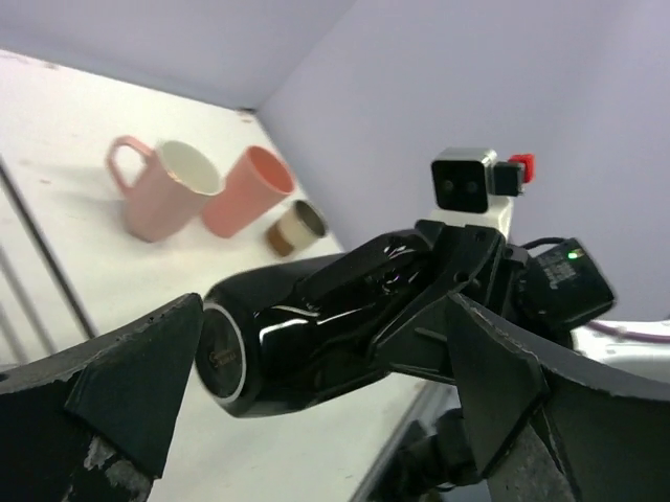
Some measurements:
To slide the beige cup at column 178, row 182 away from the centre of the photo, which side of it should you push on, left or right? Right.
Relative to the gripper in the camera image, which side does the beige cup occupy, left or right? Left.
